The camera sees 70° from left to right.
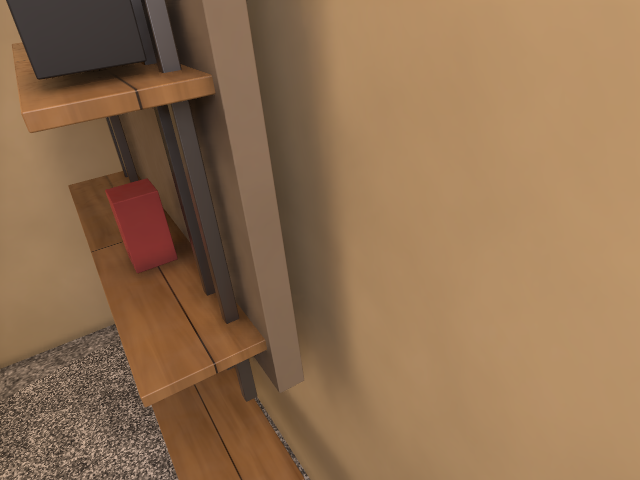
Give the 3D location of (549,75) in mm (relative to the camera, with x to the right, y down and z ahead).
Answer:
(126, -91, 253)

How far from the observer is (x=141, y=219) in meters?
0.728

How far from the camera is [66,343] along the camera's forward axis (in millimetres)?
1611

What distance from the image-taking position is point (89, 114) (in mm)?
389

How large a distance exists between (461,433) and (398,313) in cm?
13.1

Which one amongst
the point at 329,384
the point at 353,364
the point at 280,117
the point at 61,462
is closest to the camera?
the point at 280,117

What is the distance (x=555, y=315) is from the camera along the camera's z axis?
0.999 feet

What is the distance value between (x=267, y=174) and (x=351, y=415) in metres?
0.417

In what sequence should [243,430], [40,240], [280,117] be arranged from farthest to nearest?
[40,240]
[243,430]
[280,117]

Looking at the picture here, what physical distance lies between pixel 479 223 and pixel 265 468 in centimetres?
64.1

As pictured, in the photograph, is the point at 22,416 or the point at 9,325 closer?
the point at 22,416

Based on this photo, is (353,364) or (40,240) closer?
(353,364)

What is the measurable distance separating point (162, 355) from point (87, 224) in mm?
485

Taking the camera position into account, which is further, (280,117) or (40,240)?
(40,240)

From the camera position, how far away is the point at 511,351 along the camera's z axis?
352mm

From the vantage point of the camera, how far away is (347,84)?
0.420m

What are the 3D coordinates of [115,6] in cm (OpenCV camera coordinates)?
(-19.0, -21.7, 42.7)

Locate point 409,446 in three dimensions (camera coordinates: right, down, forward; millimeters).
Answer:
(110, 254, 565)

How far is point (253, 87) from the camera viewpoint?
1.439 feet

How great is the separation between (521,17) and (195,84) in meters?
0.284

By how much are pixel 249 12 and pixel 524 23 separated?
37.9 centimetres

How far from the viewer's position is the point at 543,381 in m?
0.334

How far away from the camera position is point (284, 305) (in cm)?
56.8
